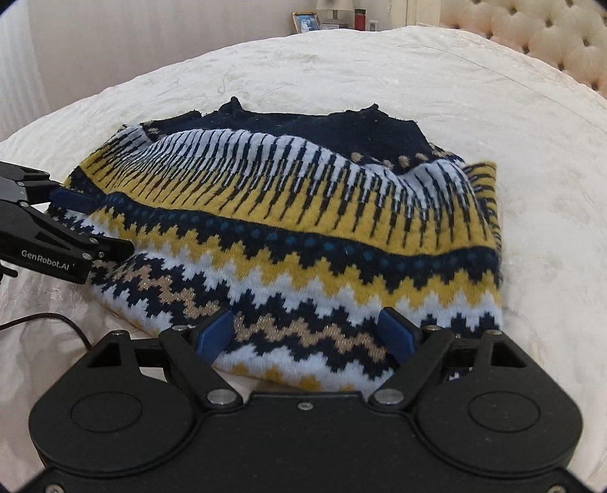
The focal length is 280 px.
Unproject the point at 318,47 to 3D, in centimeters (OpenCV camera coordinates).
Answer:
(2.2, -48.1, 54.4)

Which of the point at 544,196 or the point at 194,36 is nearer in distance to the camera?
the point at 544,196

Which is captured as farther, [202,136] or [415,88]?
[415,88]

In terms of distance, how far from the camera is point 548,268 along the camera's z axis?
0.16 meters

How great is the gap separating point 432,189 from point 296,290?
13.5cm

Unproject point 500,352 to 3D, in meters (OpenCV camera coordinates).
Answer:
(0.063, 0.033, 0.073)

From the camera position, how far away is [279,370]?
0.13m

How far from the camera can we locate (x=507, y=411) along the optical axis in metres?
0.04

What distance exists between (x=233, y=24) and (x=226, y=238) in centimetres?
134.9

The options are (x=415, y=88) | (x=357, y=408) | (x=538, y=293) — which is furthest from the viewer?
(x=415, y=88)

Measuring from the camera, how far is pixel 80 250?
0.13m

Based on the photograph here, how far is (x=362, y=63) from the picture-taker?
1.487ft

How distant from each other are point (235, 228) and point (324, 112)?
0.21 metres

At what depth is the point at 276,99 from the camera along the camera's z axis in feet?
1.13

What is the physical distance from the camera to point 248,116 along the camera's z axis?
0.29 meters

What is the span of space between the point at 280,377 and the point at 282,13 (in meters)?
1.54

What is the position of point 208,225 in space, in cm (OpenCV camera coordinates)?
(-6.8, -1.7, 18.1)

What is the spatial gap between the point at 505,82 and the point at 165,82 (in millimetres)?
734

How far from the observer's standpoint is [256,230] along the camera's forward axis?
0.18m

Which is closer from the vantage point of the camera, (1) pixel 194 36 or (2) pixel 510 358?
(2) pixel 510 358

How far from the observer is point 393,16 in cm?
87.7

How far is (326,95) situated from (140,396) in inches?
15.38

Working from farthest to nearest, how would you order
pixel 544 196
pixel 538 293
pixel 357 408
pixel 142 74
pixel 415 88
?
pixel 142 74
pixel 415 88
pixel 544 196
pixel 538 293
pixel 357 408
